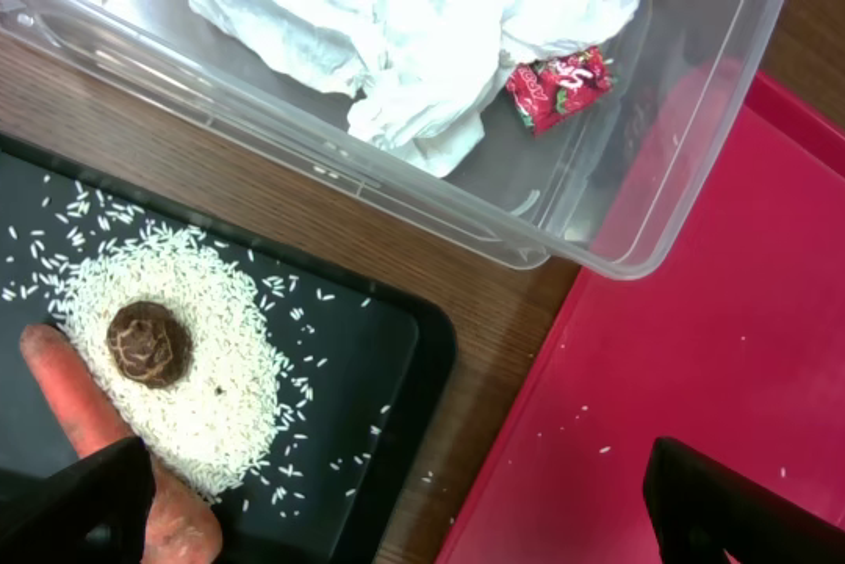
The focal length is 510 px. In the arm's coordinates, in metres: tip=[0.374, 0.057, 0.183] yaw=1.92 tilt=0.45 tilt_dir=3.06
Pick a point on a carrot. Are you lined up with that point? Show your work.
Carrot: pixel (180, 527)
Where the gripper would land: (332, 325)
Error right in the image ~ -0.075 m
Error up in the image ~ -0.093 m
Image right, in the arm's axes = (cos(yaw), sin(yaw)) = (cos(1.92), sin(1.92)) = (-0.342, 0.940)
Image up, in the arm's axes = (-sin(yaw), cos(yaw)) = (-0.940, -0.342)
Move = error right * image right + error up * image up = -0.075 * (-0.342, 0.940) + (-0.093) * (-0.940, -0.342) = (0.113, -0.039) m
Goal = tip + move = (0.374, 0.057) + (0.113, -0.039) = (0.487, 0.018) m
Length of the move = sqrt(0.113**2 + (-0.039)**2) = 0.120 m
Lined up (within 0.02 m)? 0.120 >= 0.02, so no
